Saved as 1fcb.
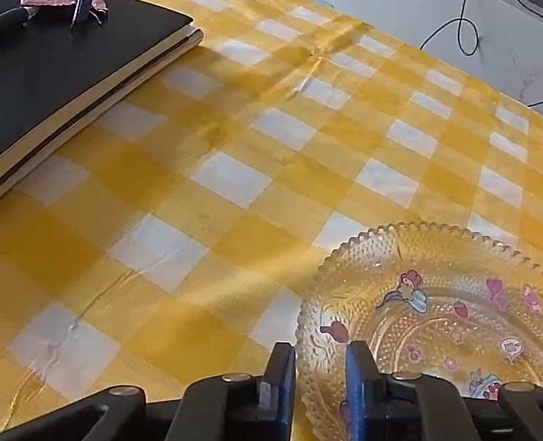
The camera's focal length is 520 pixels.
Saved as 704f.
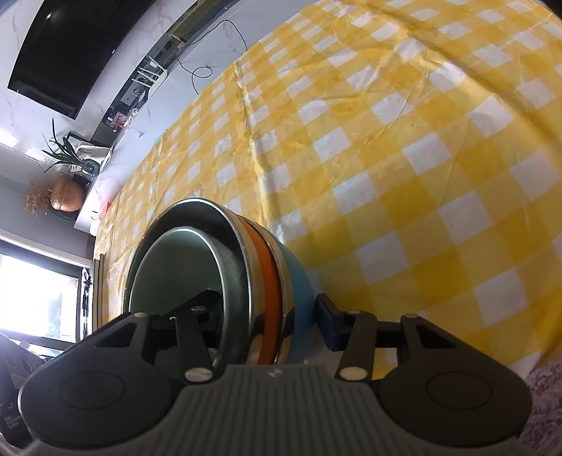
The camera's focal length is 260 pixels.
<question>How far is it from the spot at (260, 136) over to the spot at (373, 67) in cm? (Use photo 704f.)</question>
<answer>14.0</answer>
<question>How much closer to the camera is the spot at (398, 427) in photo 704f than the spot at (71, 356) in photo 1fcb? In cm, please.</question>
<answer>10.7</answer>
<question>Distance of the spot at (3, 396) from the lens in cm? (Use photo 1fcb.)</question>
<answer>12.9</answer>
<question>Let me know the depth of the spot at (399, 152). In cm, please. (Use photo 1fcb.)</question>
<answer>27.0</answer>
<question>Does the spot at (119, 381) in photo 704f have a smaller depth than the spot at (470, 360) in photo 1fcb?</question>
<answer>Yes</answer>
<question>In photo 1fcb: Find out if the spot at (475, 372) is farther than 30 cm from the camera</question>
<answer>No</answer>
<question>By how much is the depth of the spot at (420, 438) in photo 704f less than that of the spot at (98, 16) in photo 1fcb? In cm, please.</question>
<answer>21.8</answer>
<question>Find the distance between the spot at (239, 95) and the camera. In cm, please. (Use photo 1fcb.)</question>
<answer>27.1</answer>
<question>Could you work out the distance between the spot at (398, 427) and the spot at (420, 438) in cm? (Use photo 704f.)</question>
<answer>0.5</answer>
